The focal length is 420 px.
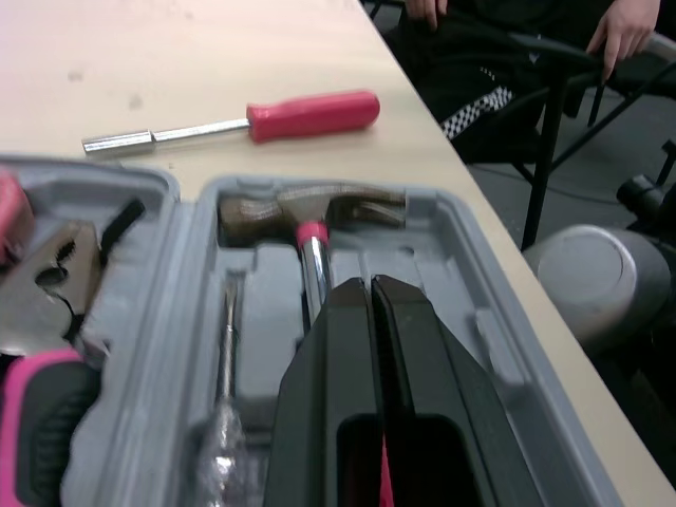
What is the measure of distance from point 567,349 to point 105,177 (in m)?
0.201

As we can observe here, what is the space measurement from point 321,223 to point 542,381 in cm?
9.6

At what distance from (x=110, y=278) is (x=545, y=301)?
174mm

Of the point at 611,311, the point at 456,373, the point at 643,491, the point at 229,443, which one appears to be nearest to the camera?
the point at 456,373

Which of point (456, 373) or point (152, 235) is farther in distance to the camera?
point (152, 235)

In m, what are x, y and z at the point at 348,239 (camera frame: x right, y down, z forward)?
(0.004, -0.006, 0.181)

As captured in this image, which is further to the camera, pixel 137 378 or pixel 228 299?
pixel 228 299

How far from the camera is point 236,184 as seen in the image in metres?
0.179

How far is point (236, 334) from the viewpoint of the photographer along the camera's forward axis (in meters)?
0.131

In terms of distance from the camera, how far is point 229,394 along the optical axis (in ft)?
0.377

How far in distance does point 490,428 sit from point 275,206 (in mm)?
130

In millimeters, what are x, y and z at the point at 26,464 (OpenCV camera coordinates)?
(-69, 47, 92)

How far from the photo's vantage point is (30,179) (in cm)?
16.5

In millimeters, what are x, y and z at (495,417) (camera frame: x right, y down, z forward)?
(23, 24, 60)

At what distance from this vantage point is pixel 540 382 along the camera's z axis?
131 mm

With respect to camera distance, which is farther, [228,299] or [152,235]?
[152,235]

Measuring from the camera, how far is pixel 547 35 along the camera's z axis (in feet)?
2.678

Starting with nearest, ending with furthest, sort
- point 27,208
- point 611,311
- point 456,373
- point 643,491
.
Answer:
point 456,373 < point 643,491 < point 27,208 < point 611,311

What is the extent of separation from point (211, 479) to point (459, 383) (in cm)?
7.0

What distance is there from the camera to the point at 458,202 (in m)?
0.192

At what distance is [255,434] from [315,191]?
10.0 centimetres

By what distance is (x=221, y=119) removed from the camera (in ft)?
0.856

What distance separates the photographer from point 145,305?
0.130 m
